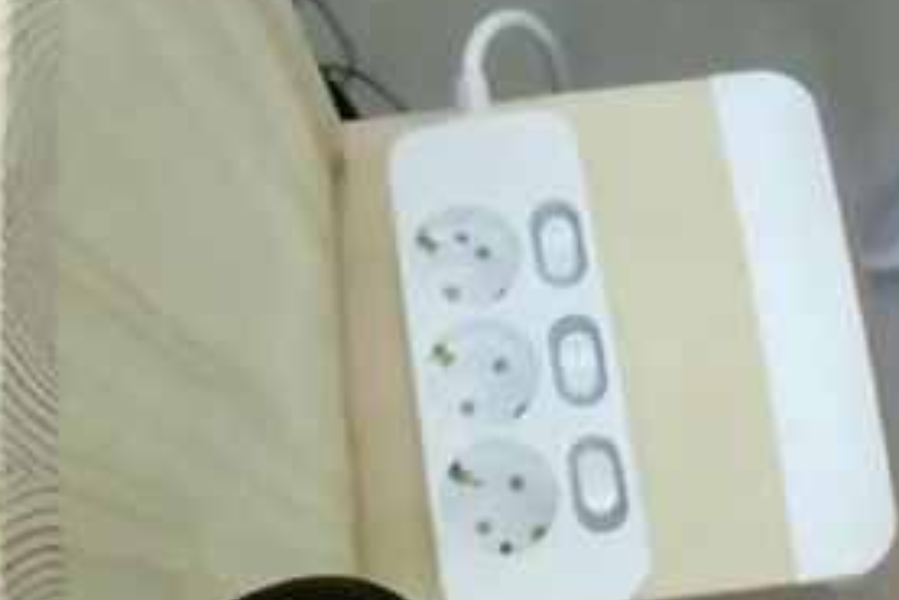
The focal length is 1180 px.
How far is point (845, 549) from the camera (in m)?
0.403
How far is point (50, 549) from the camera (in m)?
0.149
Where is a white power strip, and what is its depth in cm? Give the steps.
Location: (511, 342)
Opposite edges: (418, 381), (614, 353)
Apparent size = √((614 - 418)² + (381 - 353)²) = 198 px
True size ≈ 6.7 cm
Depth = focal length · true size / apparent size = 1180 · 6.7 / 198 = 39.9 cm
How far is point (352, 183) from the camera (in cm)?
45.2
